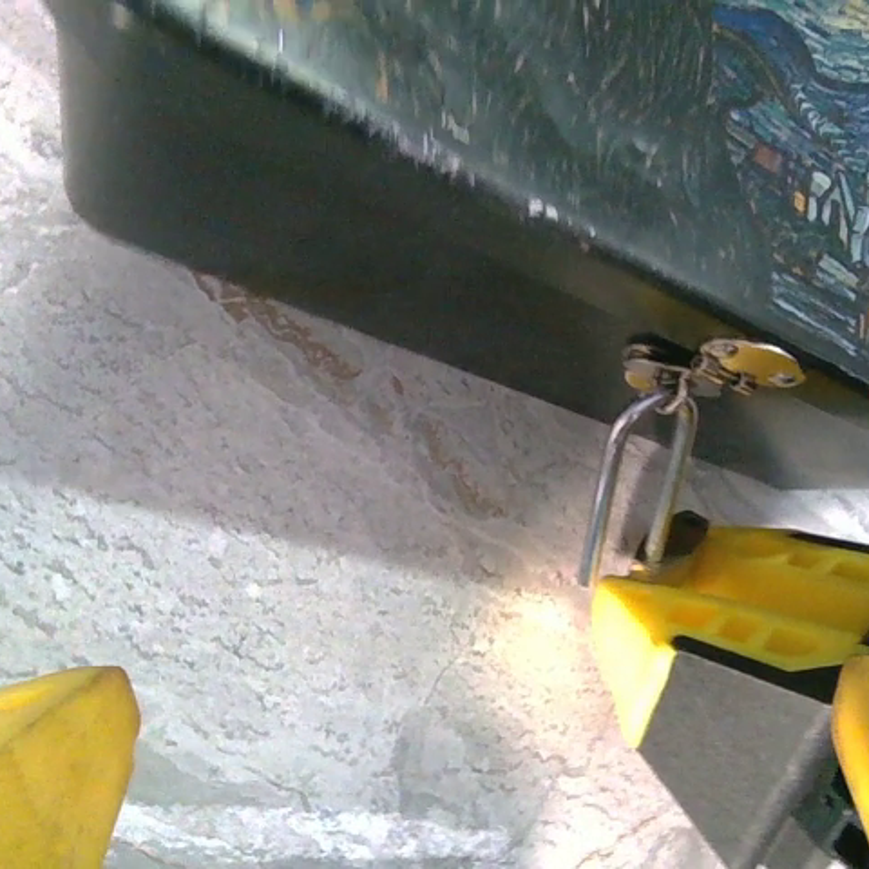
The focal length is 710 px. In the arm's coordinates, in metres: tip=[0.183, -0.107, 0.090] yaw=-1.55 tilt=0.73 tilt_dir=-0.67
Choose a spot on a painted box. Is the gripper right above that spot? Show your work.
Painted box: at (515, 109)
Going straight down, the gripper lands at: (304, 617)
Offset right in the image ~ 0.002 m
Offset up in the image ~ 0.079 m
Image right, in the arm's axes = (cos(yaw), sin(yaw)) = (cos(-1.55), sin(-1.55)) = (0.021, -1.000)
Image up, in the arm's axes = (-sin(yaw), cos(yaw)) = (1.000, 0.021)
Move = offset right * image right + offset up * image up = 0.002 * (0.021, -1.000) + 0.079 * (1.000, 0.021) = (0.079, 0.000) m
Target = tip + move = (0.183, -0.107) + (0.079, 0.000) = (0.262, -0.107) m
Length of the move = sqrt(0.079**2 + 0.000**2) = 0.079 m
Lined up (within 0.02 m)? 0.079 >= 0.02, so no
